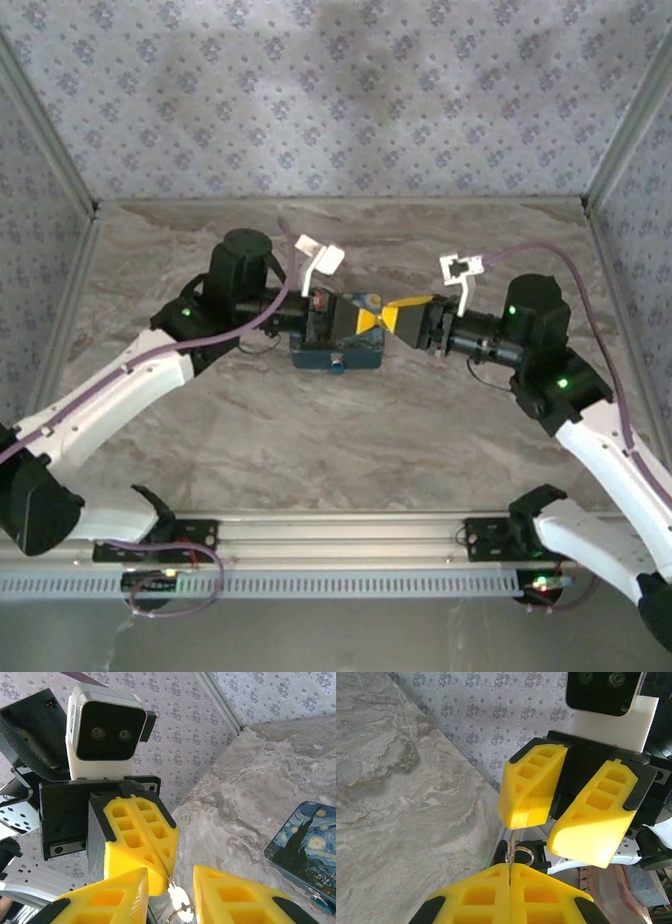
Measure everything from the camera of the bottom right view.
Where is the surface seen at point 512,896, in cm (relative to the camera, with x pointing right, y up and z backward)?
(0.2, -3.1, -6.4)

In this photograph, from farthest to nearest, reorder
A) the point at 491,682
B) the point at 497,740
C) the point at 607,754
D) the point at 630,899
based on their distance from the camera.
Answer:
the point at 497,740 > the point at 491,682 > the point at 630,899 > the point at 607,754

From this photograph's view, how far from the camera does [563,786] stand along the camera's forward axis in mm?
160

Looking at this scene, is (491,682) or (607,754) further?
(491,682)

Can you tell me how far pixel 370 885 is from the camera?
31.9 cm

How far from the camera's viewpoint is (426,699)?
652 millimetres

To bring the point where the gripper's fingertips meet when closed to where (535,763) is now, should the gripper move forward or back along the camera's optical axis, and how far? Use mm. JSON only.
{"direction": "forward", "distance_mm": 34}

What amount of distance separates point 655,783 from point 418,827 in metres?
0.410

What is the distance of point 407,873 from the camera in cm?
36.7

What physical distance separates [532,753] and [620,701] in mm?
61

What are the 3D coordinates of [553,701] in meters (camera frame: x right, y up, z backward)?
(0.133, 0.271, -0.571)

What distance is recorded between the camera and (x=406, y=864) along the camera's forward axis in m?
0.372

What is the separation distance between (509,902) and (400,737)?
1.788 feet

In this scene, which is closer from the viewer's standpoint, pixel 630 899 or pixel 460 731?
pixel 630 899

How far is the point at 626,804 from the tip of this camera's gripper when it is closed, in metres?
0.062

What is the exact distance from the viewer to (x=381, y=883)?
33.0 cm

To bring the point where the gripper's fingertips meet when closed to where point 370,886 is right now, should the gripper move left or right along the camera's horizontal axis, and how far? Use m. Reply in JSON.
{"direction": "left", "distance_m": 0.214}

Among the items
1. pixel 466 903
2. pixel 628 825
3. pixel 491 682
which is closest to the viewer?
pixel 466 903

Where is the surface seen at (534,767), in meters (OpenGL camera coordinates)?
(0.016, 0.018, -0.119)

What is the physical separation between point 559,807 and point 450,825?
37.2 centimetres

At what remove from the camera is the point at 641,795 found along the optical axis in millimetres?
97

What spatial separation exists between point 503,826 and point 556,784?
51.2cm

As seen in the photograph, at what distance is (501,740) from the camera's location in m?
0.669

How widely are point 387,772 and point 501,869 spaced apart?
436mm

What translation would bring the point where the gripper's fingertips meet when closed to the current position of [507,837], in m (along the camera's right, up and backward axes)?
(0.001, -0.084, -0.534)

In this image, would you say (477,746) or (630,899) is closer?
(630,899)

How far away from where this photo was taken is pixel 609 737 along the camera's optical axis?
0.463 ft
